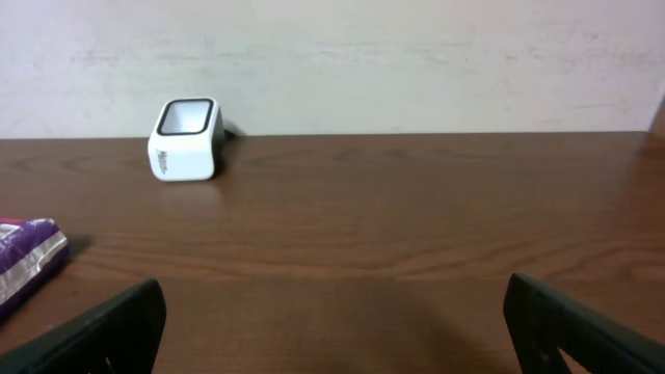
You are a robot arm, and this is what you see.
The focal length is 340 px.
The forward distance from the fingertips along the approach axis to the purple packet is 0.185 metres.
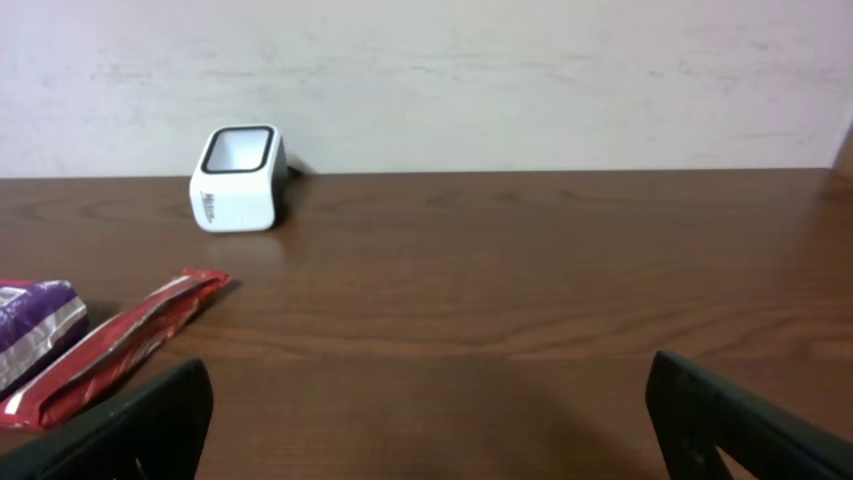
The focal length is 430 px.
The forward distance from the fingertips along the approach axis to the purple packet at x=43, y=308 is 0.186 metres.
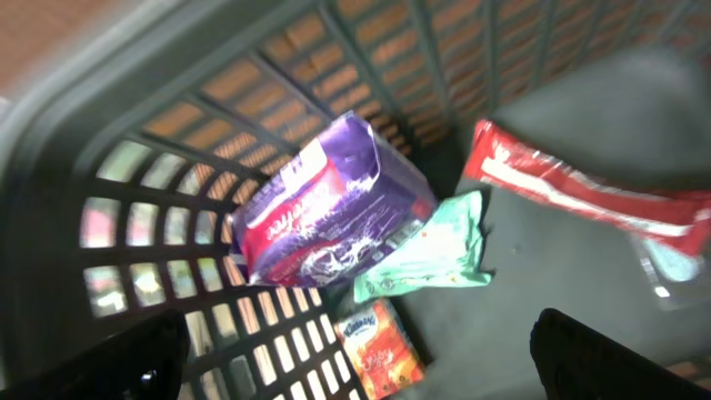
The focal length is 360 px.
The forward distance from the fingertips along the approach axis to the purple packet is 0.126 metres.
